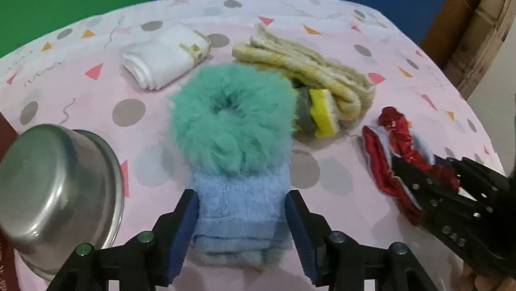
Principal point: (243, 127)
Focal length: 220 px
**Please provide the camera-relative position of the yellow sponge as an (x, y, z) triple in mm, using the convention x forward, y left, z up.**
(140, -55, 14)

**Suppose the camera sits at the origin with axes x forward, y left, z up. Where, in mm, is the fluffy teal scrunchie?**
(127, 5, 12)

